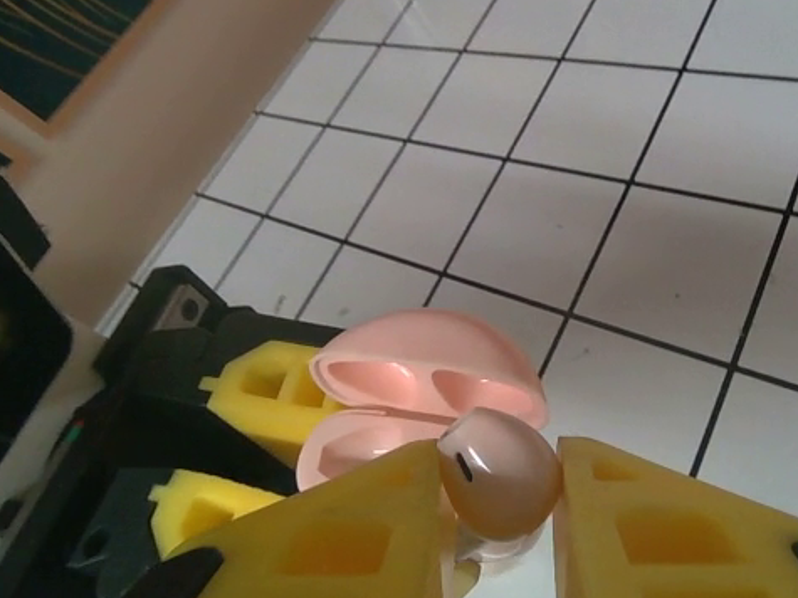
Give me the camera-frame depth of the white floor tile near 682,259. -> The white floor tile near 682,259 lies at roughly 0.395 m from the camera.
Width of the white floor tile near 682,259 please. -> The true width of the white floor tile near 682,259 is 0.092 m.
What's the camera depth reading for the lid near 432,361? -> The lid near 432,361 is at a depth of 0.120 m.
